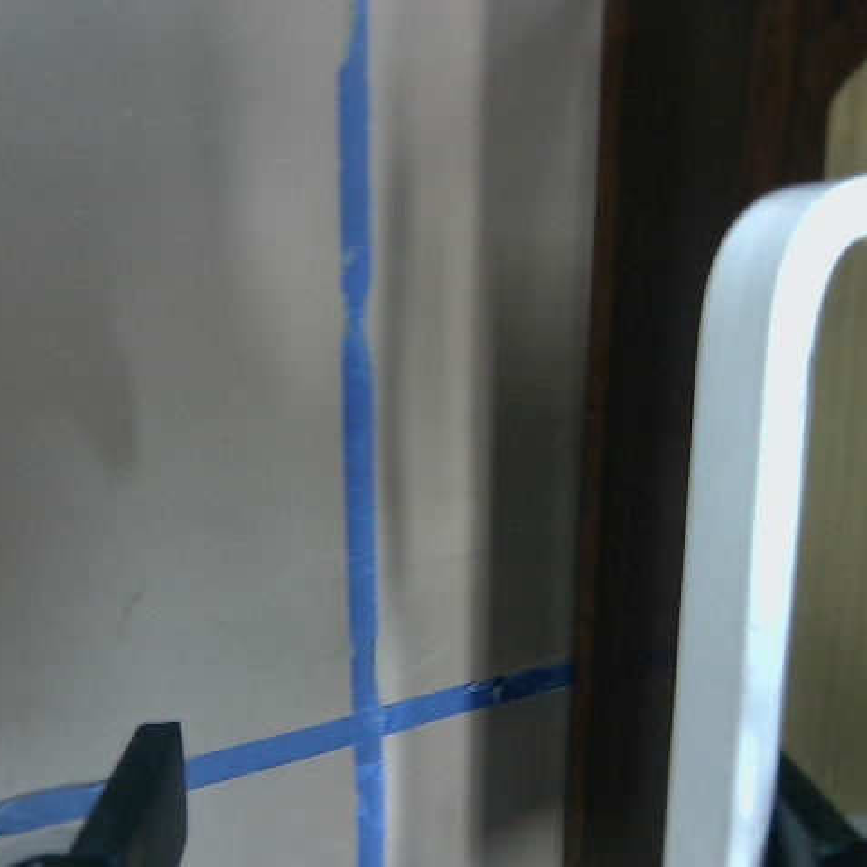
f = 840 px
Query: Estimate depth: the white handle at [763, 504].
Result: Roughly 5.4 in.
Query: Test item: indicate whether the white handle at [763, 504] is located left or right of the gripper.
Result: Right.
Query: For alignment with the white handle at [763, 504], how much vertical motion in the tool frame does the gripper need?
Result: Up by 1.9 in.
